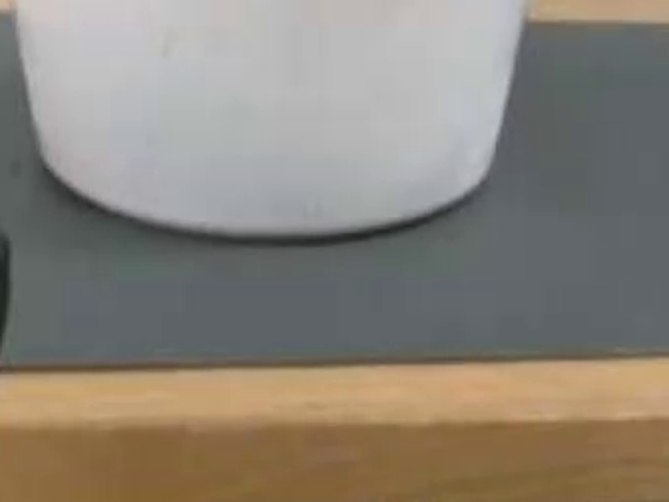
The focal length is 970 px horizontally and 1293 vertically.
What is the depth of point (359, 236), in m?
0.374
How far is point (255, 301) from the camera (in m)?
0.331
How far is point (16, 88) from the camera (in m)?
0.506
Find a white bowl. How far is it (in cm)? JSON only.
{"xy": [267, 14], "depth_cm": 32.0}
